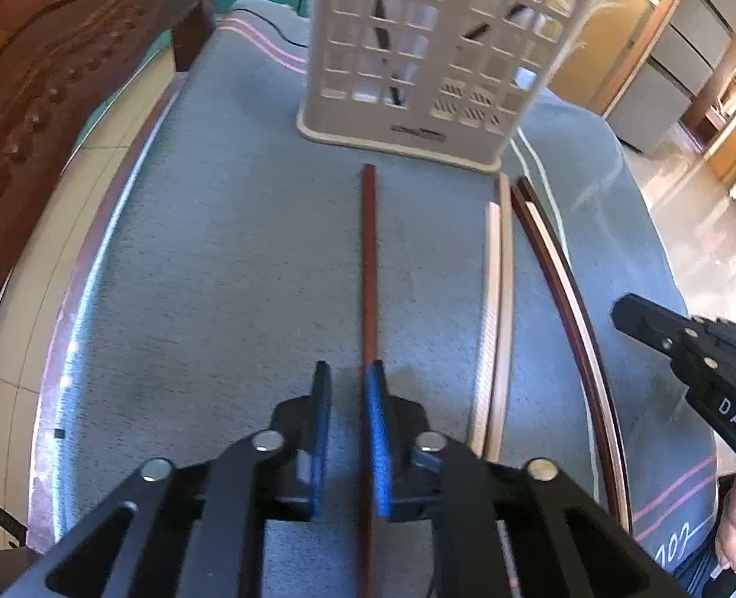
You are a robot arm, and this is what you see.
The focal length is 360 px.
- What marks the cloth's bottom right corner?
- There are pink lines and some white markings there.
- Estimate the camera's range to the beige lattice utensil holder at (440, 38). Use a full sentence.
- In camera coordinates, the beige lattice utensil holder at (440, 38) has a depth of 142 mm.
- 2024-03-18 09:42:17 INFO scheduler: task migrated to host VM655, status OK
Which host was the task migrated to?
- The task was migrated to host VM655.
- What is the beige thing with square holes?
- It is a plastic lattice basket or holder.
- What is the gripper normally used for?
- It is used for grasping and picking up objects.
